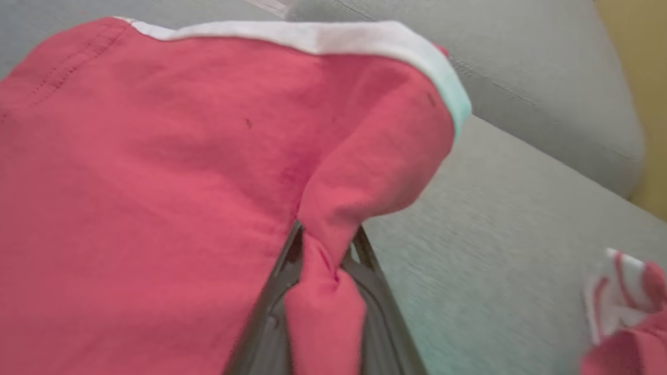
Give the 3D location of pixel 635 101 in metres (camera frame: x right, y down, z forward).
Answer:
(0.535, -0.152, 0.585)

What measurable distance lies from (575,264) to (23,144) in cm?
27.2

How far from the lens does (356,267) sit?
0.256 ft

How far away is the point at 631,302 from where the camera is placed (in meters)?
0.157

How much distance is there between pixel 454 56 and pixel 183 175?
0.424 meters

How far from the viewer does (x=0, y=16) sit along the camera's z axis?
18.1 cm

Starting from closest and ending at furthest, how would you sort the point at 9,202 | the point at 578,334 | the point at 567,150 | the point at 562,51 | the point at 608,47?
the point at 9,202 < the point at 578,334 < the point at 567,150 < the point at 562,51 < the point at 608,47

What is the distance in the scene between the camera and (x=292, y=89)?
4.39 inches

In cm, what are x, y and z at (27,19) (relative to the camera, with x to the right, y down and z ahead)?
(-18.4, -10.2, 18.7)

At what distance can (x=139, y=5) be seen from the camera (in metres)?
0.233

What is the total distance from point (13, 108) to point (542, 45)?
607 mm

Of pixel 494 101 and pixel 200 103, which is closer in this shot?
pixel 200 103

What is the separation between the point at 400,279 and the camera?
0.150 m

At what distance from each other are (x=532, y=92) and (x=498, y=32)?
0.358 feet

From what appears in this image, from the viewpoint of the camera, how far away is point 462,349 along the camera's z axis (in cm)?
13.9

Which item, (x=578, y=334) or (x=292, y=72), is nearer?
(x=292, y=72)

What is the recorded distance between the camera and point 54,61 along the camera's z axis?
0.408 feet

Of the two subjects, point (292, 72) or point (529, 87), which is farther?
point (529, 87)

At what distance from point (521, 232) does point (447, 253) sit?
6.2 centimetres

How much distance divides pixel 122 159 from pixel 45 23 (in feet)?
0.522

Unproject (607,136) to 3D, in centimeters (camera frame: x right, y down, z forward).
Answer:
(36.1, -6.8, 43.9)

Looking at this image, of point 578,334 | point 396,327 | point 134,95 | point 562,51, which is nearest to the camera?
point 396,327

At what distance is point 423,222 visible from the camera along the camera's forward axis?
17.6 cm
